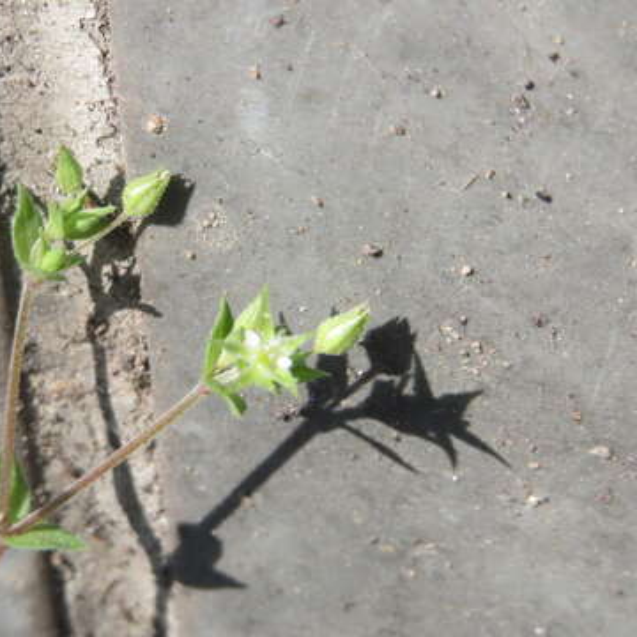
So how far away from us is the thin stem located at (13, 399) in this picture?
(A) 8.5 centimeters (B) 26.1 centimeters (C) 14.9 centimeters (D) 45.8 centimeters

A

Using depth, how far is the green bud located at (342, 331) from the thin stem located at (13, 399)?

1.8 centimeters

Depth of the green leaf located at (25, 227) from the viewer?
(A) 2.5 centimeters (B) 15.7 centimeters (C) 4.6 centimeters (D) 8.5 centimeters

D

Give the depth of the green bud located at (342, 331) relative to the camera.
(A) 8.4 centimeters (B) 4.2 centimeters (C) 11.8 centimeters (D) 5.9 centimeters

A

Please determine how far apart the surface at (606, 195) and the green leaf located at (25, 227) are.
(A) 10.3 centimeters (B) 7.0 centimeters (C) 3.3 centimeters (D) 4.8 centimeters

C

Range to the surface at (305, 505)?
(A) 14.1 centimeters (B) 9.1 centimeters

B

The surface at (572, 36) is how far from the camera?
(A) 3.0 centimeters (B) 15.5 centimeters (C) 9.0 centimeters (D) 5.2 centimeters

C

